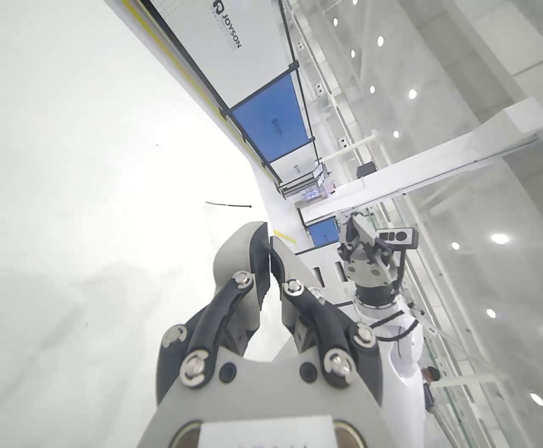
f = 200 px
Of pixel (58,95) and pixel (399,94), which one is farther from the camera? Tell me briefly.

Pixel (399,94) is farther.

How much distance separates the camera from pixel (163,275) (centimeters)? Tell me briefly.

It's about 21.2 cm away.

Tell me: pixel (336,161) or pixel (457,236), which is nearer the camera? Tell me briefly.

Pretty sure it's pixel (457,236).

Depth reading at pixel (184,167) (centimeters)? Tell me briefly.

Close to 32.0 cm.

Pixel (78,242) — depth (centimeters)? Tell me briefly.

14.9 cm.

